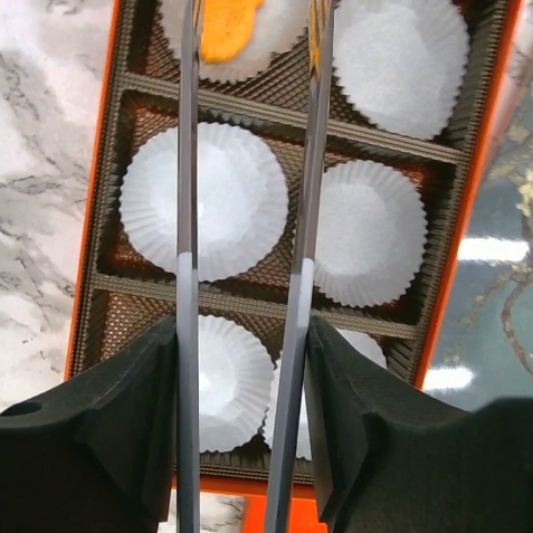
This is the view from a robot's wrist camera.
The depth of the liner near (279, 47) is 23.8 cm.
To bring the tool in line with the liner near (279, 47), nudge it right.
